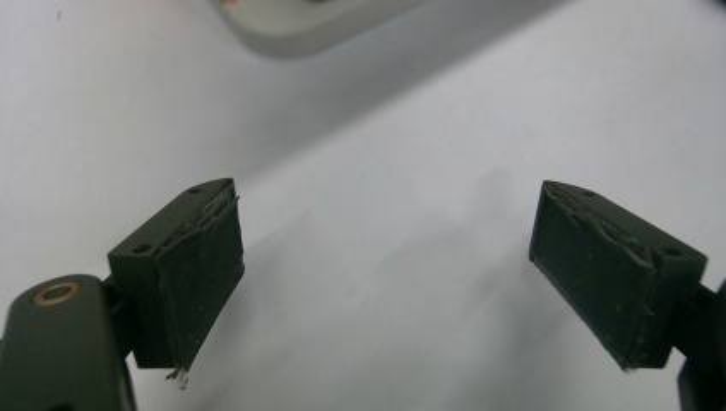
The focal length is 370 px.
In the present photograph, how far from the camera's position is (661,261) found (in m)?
0.061

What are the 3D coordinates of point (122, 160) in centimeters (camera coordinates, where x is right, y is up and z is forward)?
(-8.3, 1.6, 12.8)

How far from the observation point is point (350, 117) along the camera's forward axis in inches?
5.39

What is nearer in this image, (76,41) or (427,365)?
(427,365)

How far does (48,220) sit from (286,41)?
100mm

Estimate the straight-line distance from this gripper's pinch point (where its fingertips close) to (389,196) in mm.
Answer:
13

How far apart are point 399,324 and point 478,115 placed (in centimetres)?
8.2

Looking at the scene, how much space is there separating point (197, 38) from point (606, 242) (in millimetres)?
161

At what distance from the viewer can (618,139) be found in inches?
5.34

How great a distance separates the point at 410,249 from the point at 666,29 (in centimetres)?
15.5

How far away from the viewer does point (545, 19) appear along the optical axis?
0.533 ft

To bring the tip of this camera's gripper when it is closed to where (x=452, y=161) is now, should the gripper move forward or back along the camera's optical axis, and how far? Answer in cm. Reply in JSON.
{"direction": "forward", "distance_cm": 1.8}

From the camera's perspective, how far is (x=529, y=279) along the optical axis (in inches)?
4.42

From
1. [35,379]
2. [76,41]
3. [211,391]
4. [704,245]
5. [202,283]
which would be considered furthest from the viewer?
[76,41]

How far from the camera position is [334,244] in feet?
0.380

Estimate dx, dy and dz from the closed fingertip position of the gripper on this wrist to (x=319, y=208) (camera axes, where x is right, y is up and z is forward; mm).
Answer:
(-24, 1, 10)

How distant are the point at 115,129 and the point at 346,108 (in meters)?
0.084

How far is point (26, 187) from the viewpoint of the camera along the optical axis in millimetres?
122

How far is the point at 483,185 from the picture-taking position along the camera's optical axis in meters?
0.126

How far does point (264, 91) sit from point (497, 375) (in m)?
0.123

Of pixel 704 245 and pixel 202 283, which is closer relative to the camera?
pixel 202 283

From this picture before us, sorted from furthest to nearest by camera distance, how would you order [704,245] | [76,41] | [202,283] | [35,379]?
[76,41], [704,245], [202,283], [35,379]

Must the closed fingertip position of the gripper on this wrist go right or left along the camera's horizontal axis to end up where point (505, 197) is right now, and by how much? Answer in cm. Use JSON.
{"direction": "right", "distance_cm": 3.8}

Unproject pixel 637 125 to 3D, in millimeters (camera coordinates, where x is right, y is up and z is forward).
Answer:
(103, 30, 138)

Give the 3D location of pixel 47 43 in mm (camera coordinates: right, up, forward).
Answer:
(-129, 66, 150)

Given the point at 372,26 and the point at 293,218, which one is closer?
the point at 293,218

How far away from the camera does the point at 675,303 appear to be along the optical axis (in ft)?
0.207
